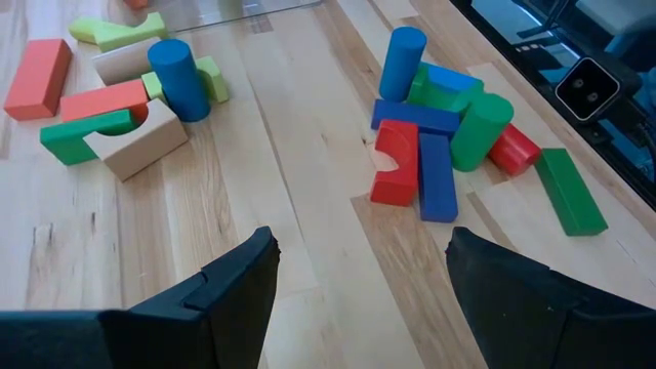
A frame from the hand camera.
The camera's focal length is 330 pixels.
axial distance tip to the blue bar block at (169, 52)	0.166 m
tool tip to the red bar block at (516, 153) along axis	0.157 m
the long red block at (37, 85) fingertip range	0.328 m
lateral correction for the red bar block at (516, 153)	right
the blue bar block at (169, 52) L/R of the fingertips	left
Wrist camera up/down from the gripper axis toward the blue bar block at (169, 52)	up
